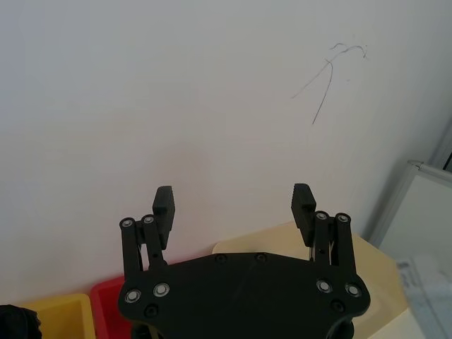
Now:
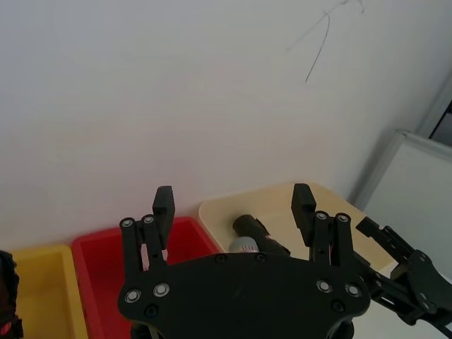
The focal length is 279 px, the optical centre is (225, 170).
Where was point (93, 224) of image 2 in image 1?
[111, 272]
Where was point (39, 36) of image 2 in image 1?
[68, 108]
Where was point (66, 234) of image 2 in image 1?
[85, 282]
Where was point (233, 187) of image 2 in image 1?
[246, 227]
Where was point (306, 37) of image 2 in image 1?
[310, 85]
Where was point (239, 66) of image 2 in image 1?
[248, 115]
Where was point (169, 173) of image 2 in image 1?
[183, 218]
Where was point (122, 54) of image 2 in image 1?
[139, 116]
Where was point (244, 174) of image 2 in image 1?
[256, 214]
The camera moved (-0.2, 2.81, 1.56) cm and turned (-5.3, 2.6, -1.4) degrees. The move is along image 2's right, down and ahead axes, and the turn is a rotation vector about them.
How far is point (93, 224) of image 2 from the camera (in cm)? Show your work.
In image 1: (111, 272)
Lens distortion: small
Corrected for the turn = (111, 272) rotated by (5.3, -2.6, 1.4) degrees = (97, 242)
Disparity in y = 242 - 224 = 18 px
Pixels from centre = 242 - 170 = 72 px
Depth = (focal length * move down - pixels from centre * move ahead) / disparity = (279 * 2.81 - 72 * 1.56) / 18 = (783.99 - 112.32) / 18 = 671.67 / 18 = 37.3 cm
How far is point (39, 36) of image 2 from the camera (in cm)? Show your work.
In image 1: (68, 108)
Lens distortion: small
Corrected for the turn = (68, 108) rotated by (5.3, -2.6, 1.4) degrees = (48, 74)
Disparity in y = 74 - 36 = 38 px
Pixels from centre = 74 - 170 = -96 px
Depth = (focal length * move down - pixels from centre * move ahead) / disparity = (279 * 2.81 - (-96) * 1.56) / 38 = (783.99 - (-149.76)) / 38 = 933.75 / 38 = 24.6 cm
